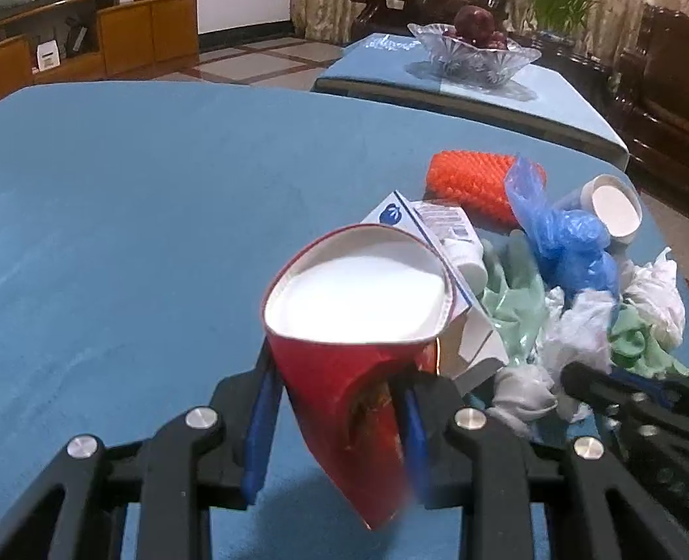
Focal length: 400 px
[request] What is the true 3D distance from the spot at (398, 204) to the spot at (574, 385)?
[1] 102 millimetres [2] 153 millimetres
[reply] 2
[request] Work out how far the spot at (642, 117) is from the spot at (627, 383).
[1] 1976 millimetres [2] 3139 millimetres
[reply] 1
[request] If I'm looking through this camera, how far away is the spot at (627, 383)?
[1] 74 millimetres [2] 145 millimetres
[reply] 2
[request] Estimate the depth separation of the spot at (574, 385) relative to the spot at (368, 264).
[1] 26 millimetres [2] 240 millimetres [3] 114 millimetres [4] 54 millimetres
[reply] 4
